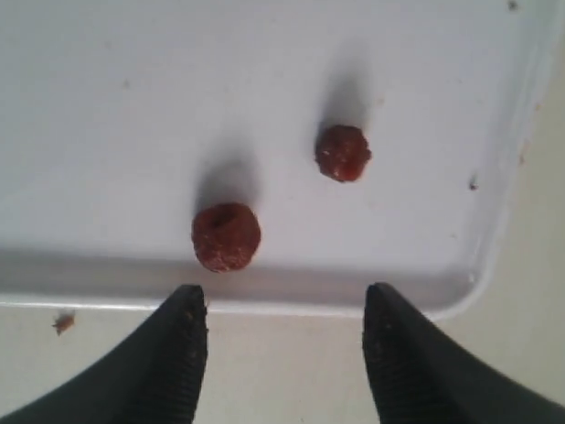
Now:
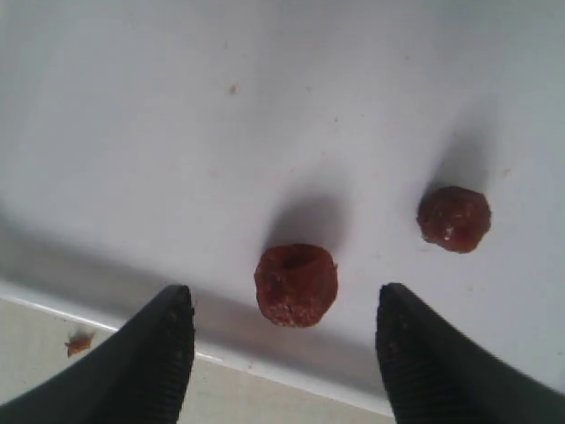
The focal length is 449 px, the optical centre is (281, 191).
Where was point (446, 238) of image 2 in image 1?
[336, 174]
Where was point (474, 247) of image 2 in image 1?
[360, 175]
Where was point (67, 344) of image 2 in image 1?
[54, 326]
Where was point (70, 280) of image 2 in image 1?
[38, 279]
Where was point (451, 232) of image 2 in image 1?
[338, 168]
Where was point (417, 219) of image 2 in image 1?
[314, 157]
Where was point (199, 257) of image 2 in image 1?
[142, 234]
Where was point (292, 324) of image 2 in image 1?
[228, 270]
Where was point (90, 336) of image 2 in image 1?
[71, 314]
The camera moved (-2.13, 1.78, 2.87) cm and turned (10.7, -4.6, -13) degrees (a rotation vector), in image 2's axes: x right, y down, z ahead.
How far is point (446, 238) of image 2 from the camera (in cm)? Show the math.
Same point in image 1: (336, 174)
Lens distortion: small
Without the rotation = (336, 174) rotated by (-10.7, 4.6, 13) degrees = (367, 275)
Disparity in x = 367 - 446 = -79 px
Pixels from centre = 367 - 281 = 86 px
Depth = (focal length · move right - pixels from centre · move ahead) / disparity = (449 · (-2.13) - 86 · 2.87) / (-79) = (-956.37 - 246.82) / (-79) = -1203.19 / (-79) = 15.2 cm
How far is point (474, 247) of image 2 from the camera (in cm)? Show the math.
Same point in image 1: (360, 175)
Lens distortion: small
Without the rotation = (360, 175) rotated by (-10.7, 4.6, 13) degrees = (391, 282)
Disparity in x = 391 - 474 = -83 px
Pixels from centre = 391 - 281 = 110 px
Depth = (focal length · move right - pixels from centre · move ahead) / disparity = (449 · (-2.13) - 110 · 2.87) / (-83) = (-956.37 - 315.7) / (-83) = -1272.07 / (-83) = 15.3 cm
